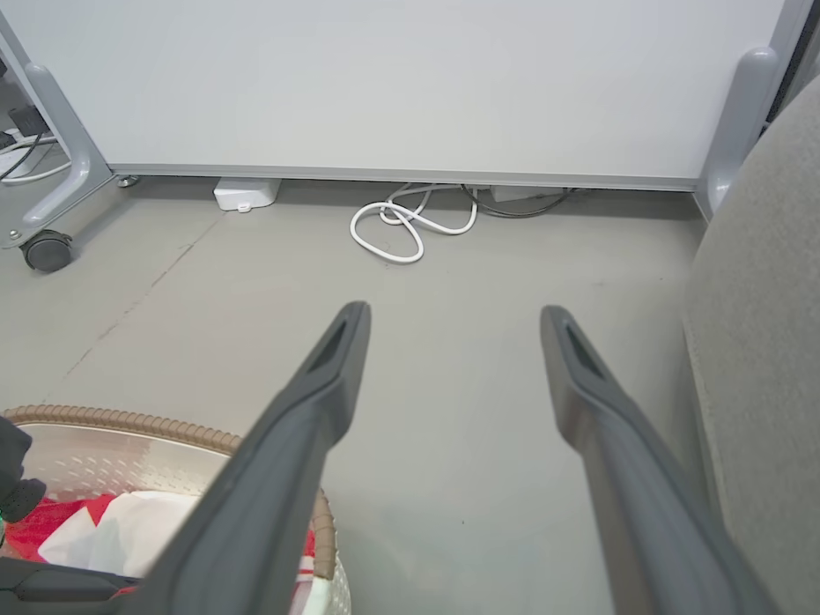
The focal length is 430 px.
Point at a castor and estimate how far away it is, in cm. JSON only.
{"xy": [48, 249], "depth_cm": 62.2}
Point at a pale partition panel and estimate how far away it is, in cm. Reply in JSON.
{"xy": [392, 70], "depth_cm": 53.2}
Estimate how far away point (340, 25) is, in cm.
50.4
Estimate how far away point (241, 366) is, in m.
0.493
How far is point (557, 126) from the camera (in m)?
0.550
